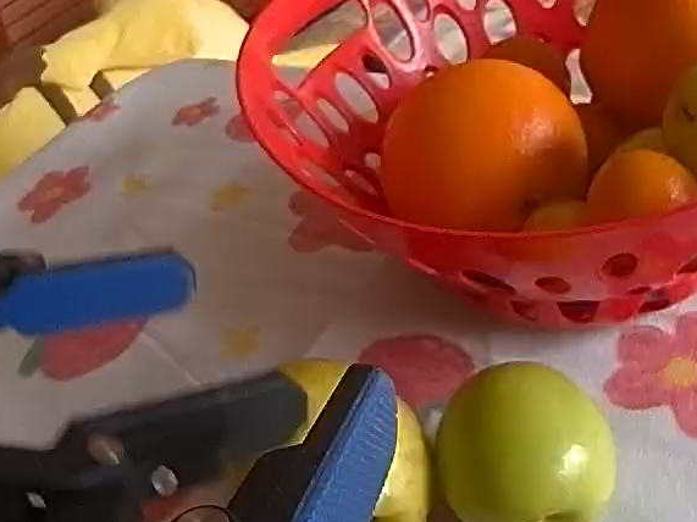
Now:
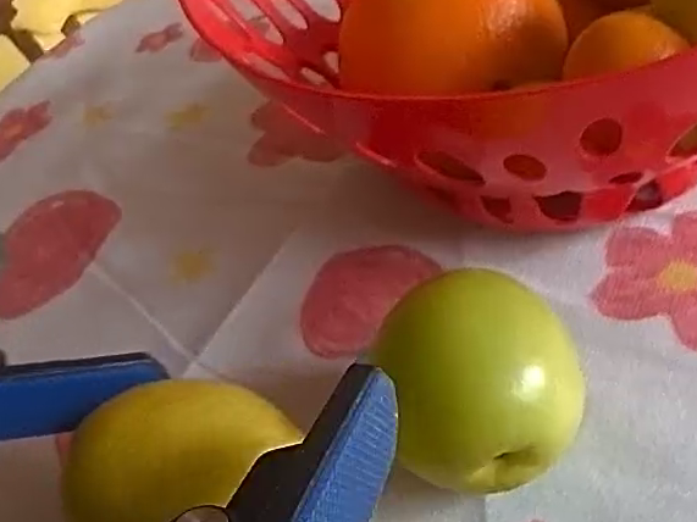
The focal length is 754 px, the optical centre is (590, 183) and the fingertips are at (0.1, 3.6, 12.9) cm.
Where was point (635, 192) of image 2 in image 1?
[645, 298]
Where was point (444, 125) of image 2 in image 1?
[483, 249]
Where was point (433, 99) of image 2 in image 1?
[476, 234]
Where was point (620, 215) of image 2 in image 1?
[631, 315]
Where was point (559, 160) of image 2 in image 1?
[582, 278]
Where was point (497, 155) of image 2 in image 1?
[528, 273]
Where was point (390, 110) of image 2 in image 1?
[434, 234]
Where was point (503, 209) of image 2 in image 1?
[529, 311]
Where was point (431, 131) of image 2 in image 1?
[471, 252]
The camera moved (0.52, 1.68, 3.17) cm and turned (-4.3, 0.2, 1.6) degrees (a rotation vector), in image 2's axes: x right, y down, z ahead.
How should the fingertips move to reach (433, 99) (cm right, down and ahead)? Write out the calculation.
Match in image 1: (476, 234)
Lens distortion: small
With the camera's turn undone = (476, 234) rotated by (4.3, -0.2, -1.6) degrees = (474, 181)
Disparity in y = 181 - 99 = 82 px
Pixels from centre = 181 - 183 = -2 px
Depth = (focal length · move down - pixels from centre · move ahead) / disparity = (754 · 1.68 - (-2) · 3.17) / 82 = (1266.72 - (-6.34)) / 82 = 1273.06 / 82 = 15.5 cm
Right of the camera = (x - centre x) · depth / focal length = (433 - 590) · 15.5 / 754 = -3.2 cm
Down from the camera = (y - centre y) · depth / focal length = (99 - 183) · 15.5 / 754 = -1.7 cm
Offset = (right, down, depth) - fingertips = (-3.2, -1.7, 15.5) - (0.1, 3.6, 12.9) = (-3.3, -5.3, 2.6) cm
Is that point where the fingertips would close? no
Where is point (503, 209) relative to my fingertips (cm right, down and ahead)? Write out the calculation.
Match in image 1: (529, 311)
Lens distortion: small
With the camera's turn undone = (529, 311) rotated by (4.3, -0.2, -1.6) degrees = (530, 255)
Disparity in y = 255 - 209 = 46 px
Pixels from centre = 255 - 183 = 72 px
Depth = (focal length · move down - pixels from centre · move ahead) / disparity = (754 · 1.68 - 72 · 3.17) / 46 = (1266.72 - 228.24) / 46 = 1038.48 / 46 = 22.6 cm
Right of the camera = (x - centre x) · depth / focal length = (503 - 590) · 22.6 / 754 = -2.6 cm
Down from the camera = (y - centre y) · depth / focal length = (209 - 183) · 22.6 / 754 = 0.8 cm
Offset = (right, down, depth) - fingertips = (-2.6, 0.8, 22.6) - (0.1, 3.6, 12.9) = (-2.7, -2.8, 9.7) cm
Is that point where the fingertips would close? no
